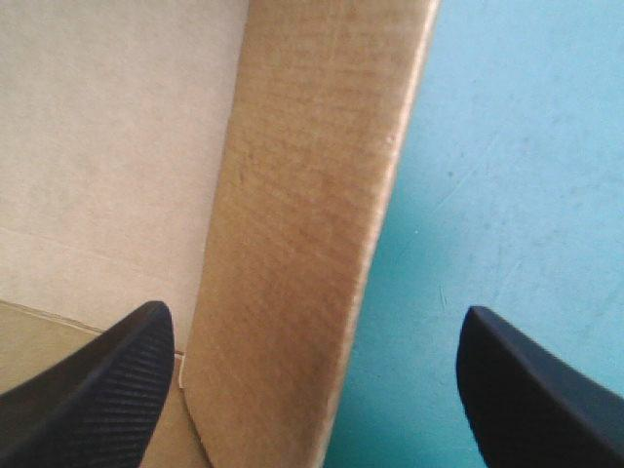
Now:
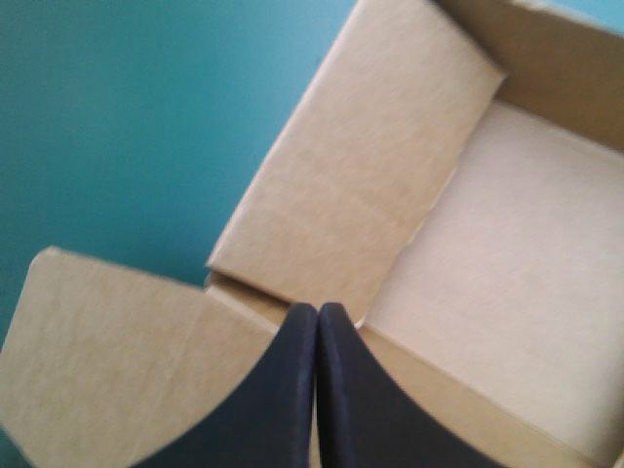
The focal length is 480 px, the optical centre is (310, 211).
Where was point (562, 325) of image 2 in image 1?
out of view
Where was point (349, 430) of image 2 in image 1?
on the gripper
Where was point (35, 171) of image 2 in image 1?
out of view
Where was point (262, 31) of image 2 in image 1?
out of view
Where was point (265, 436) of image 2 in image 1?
on the gripper
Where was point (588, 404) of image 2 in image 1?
out of view
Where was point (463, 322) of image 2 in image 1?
out of view
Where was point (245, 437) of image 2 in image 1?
on the gripper
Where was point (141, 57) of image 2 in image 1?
out of view
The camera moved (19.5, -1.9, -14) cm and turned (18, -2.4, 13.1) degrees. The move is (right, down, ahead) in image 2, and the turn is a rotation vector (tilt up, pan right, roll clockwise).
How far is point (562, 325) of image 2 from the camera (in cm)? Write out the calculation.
Match in image 1: out of view, so can't triangulate
Depth by eye ≈ 29.6 cm
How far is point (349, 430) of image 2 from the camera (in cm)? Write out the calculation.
Match in image 1: it moves with the camera, so can't triangulate
Depth by eye ≈ 6.8 cm
